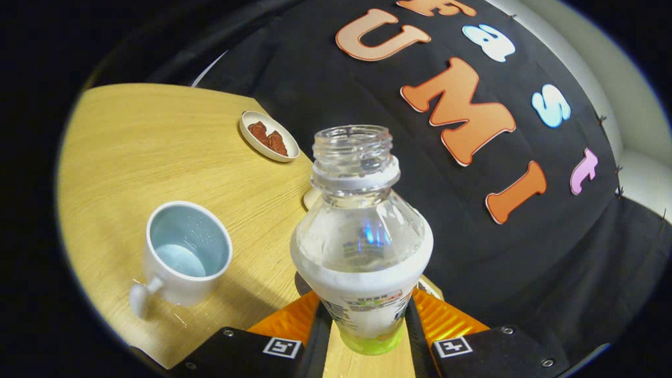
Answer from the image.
Of the surface at (x=438, y=75) and the surface at (x=265, y=195), nearest the camera position is the surface at (x=265, y=195).
Comparing how far the small white dish at (x=269, y=135) and the surface at (x=322, y=208) are from the camera, the nearer is the surface at (x=322, y=208).
Subtracting the depth of the surface at (x=387, y=194) from that of the surface at (x=544, y=126) gives 16 inches.
Looking at the surface at (x=383, y=231) and the surface at (x=307, y=167), the camera sits closer to the surface at (x=383, y=231).
The small white dish at (x=269, y=135) and the surface at (x=322, y=208) sit about 23 inches from each other.
The surface at (x=383, y=231) and the surface at (x=438, y=75) are 29 inches apart.
